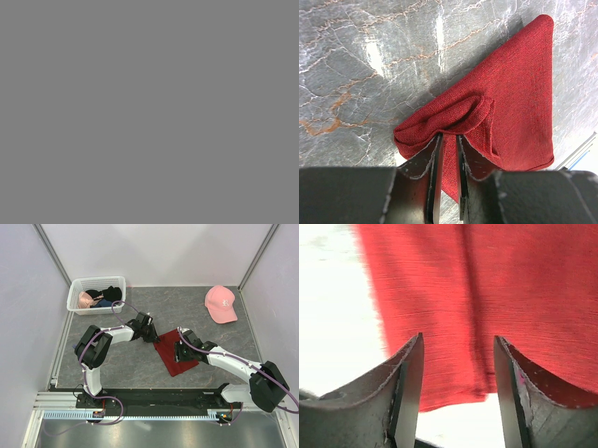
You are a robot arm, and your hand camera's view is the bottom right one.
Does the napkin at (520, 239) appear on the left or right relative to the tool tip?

Right.

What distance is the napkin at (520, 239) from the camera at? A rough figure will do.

Around 17 cm.

